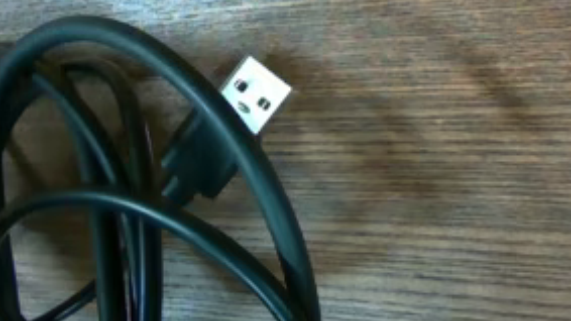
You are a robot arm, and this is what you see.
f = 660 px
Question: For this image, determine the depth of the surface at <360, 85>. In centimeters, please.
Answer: ~13.4 centimeters

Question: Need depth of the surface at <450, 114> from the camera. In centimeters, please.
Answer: ~12.8 centimeters

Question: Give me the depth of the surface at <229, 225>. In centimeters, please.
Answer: ~15.6 centimeters

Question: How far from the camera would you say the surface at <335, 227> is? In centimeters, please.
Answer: ~14.5 centimeters

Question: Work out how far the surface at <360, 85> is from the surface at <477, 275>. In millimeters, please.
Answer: ~46 millimeters

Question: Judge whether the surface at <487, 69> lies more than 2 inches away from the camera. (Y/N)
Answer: Y

